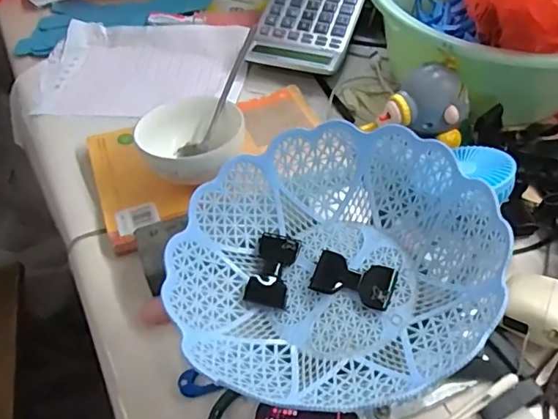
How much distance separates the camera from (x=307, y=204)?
47.5 cm

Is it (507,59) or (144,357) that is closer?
(144,357)

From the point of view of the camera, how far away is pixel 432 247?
42.6 cm

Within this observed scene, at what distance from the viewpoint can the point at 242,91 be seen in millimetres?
678

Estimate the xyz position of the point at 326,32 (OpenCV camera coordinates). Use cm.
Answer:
(6.4, -23.9, 70.8)

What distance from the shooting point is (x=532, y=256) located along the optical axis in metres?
0.474

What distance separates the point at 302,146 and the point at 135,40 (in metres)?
0.410

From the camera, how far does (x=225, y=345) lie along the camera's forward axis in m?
0.396

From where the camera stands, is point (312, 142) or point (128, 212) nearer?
point (312, 142)

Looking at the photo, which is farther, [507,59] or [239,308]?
[507,59]

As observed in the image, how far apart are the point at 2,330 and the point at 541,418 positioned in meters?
0.696

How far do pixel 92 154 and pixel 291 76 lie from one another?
274 millimetres

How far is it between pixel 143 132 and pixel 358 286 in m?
0.268

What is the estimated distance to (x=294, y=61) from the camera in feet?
2.272

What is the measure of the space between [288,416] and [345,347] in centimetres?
6.8

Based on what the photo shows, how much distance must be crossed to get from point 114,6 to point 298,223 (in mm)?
584

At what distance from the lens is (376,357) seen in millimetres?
387

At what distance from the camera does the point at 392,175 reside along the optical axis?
45.3cm

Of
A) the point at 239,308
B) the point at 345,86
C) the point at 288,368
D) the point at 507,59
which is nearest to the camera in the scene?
the point at 288,368

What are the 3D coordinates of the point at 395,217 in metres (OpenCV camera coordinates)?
(0.101, 0.007, 0.454)

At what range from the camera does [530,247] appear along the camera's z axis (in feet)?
1.576

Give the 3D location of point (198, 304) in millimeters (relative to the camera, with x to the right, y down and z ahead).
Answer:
(-62, 73, 411)

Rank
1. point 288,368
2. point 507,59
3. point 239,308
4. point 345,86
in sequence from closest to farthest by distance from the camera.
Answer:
1. point 288,368
2. point 239,308
3. point 507,59
4. point 345,86
